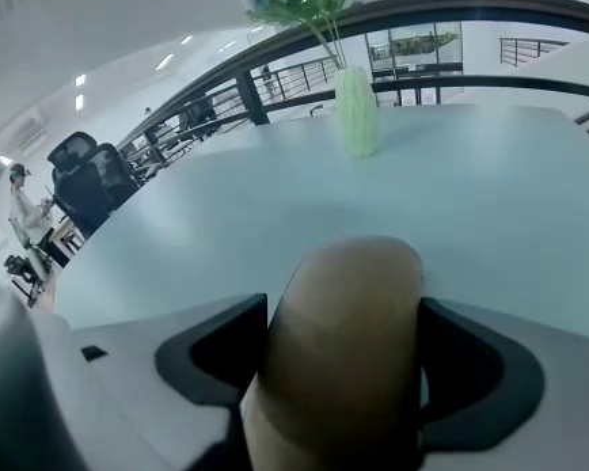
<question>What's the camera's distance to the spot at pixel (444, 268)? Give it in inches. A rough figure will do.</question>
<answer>5 inches</answer>
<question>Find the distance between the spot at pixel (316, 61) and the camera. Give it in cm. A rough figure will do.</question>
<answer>476 centimetres</answer>
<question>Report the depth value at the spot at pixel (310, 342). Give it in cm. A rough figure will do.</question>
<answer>8 centimetres</answer>
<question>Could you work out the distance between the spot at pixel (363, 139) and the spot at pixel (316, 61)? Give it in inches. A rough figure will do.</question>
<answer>264 inches</answer>
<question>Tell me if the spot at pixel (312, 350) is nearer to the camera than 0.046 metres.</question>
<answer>no</answer>
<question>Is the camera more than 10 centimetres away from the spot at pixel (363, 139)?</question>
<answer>yes</answer>
